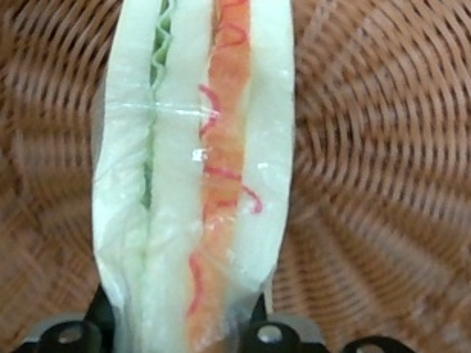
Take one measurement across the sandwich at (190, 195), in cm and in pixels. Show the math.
Actual span ≈ 4.8 cm
Endpoints: (92, 195), (289, 195)
Span in the image = 289 − 92 = 197 px
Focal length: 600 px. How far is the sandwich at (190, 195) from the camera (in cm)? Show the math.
Distance from the camera = focal length × actual span ÷ span in the image = 600 × 4.8 ÷ 197 = 14.6 cm
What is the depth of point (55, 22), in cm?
24.4
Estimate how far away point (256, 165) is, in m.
0.14
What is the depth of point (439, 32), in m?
0.23
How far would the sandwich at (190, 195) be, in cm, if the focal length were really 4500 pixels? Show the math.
Distance from the camera = focal length × actual span ÷ span in the image = 4500 × 4.8 ÷ 197 = 109.6 cm
